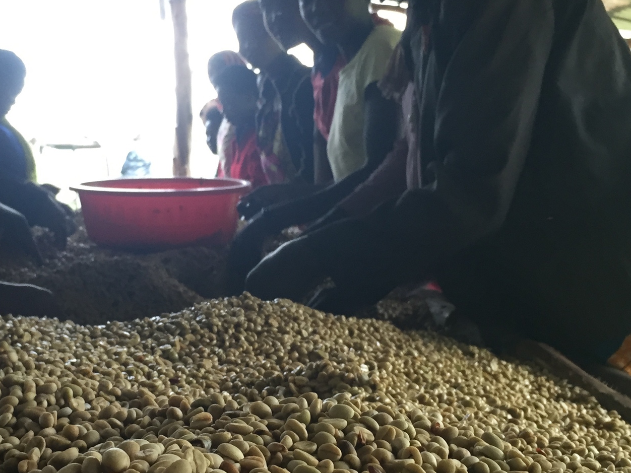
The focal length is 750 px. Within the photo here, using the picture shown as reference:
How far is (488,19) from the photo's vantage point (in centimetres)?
177

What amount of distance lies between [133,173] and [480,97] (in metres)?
7.15

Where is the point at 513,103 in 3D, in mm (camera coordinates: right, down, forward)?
(444, -302, 1763)

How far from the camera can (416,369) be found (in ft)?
5.75

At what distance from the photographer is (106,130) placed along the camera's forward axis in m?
13.6

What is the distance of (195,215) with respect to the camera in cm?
305

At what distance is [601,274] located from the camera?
1.93m

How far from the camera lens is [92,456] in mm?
920

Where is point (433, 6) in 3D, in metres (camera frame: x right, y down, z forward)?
(0.30, -0.59, 1.99)

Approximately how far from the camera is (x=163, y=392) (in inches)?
57.2

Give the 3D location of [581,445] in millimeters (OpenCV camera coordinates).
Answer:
(484, 385, 1447)

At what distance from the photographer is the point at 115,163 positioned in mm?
12397

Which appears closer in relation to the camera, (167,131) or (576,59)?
(576,59)

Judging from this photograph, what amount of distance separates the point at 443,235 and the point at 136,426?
36.1 inches

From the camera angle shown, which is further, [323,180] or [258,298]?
[323,180]

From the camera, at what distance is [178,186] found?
3770 millimetres

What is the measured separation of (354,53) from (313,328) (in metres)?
1.83

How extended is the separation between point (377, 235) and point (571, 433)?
67cm

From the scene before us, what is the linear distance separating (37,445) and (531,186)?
52.2 inches

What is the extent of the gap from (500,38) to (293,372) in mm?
891

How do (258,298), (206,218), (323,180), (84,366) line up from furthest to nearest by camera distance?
(323,180)
(206,218)
(258,298)
(84,366)

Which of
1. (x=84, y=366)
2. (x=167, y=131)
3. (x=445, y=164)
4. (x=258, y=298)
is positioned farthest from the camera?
(x=167, y=131)

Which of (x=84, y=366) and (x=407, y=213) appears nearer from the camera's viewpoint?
(x=84, y=366)
